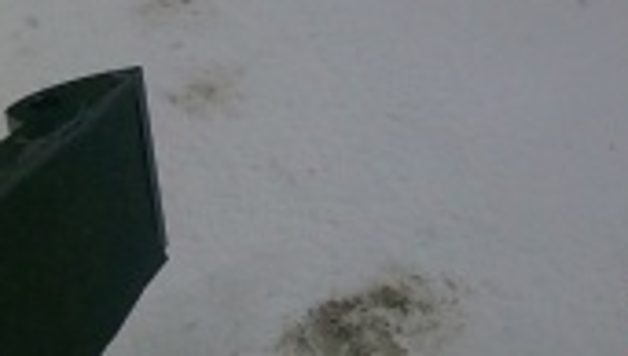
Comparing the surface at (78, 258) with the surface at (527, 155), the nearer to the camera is the surface at (78, 258).
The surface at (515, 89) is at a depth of 0.185 metres.
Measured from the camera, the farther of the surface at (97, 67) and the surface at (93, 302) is the surface at (97, 67).
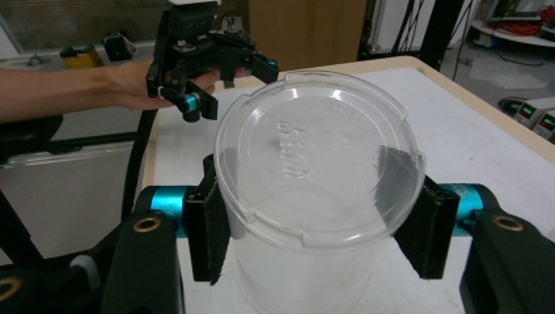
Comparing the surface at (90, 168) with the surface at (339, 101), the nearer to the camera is the surface at (339, 101).
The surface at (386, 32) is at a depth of 1.907 metres.
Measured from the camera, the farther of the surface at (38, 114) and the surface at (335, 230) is the surface at (38, 114).
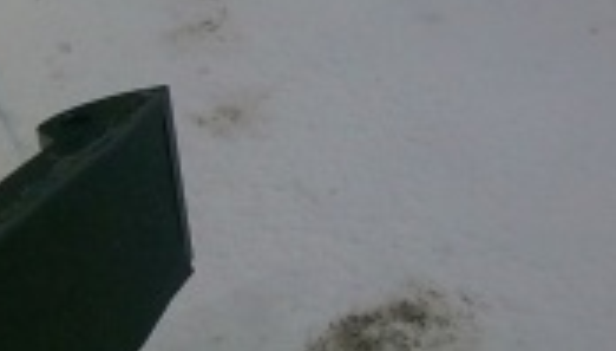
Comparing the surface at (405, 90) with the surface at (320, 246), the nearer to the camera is the surface at (320, 246).
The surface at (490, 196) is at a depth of 0.167 metres.
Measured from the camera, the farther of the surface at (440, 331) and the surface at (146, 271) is the surface at (440, 331).
